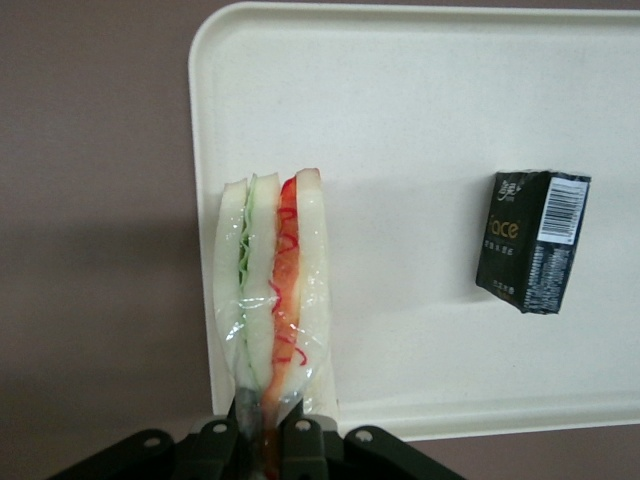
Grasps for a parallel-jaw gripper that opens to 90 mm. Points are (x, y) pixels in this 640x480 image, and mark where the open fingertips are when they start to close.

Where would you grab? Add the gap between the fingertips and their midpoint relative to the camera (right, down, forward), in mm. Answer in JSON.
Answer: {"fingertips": [[505, 306], [534, 164]], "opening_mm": 90, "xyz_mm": [123, -5, 241]}

